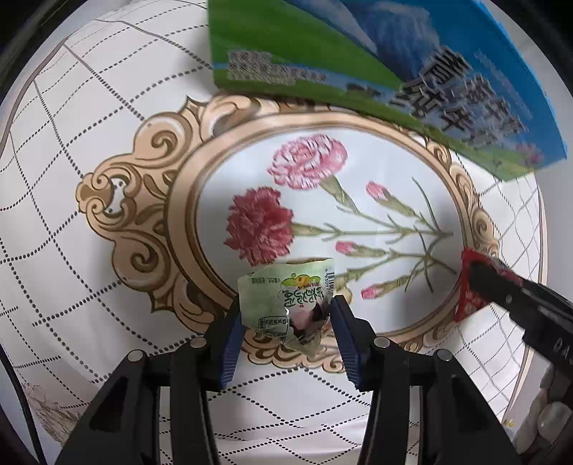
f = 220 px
**What depth would a depth sensor at the camera report for the tablecloth at (107,250)?
A. 2.6 centimeters B. 12.3 centimeters C. 5.7 centimeters**
B

**what is distance of the spot at pixel (249,353) to the camera
A. 23.3 centimeters B. 14.0 centimeters C. 8.4 centimeters D. 38.9 centimeters**
B

**how far away is the spot at pixel (236,233) from the camera in this shot
A. 8.5 centimeters B. 3.3 centimeters C. 13.5 centimeters D. 5.3 centimeters**
C

**Camera-to-spot at pixel (152,325) range?
A. 7.8 centimeters B. 12.8 centimeters**
B

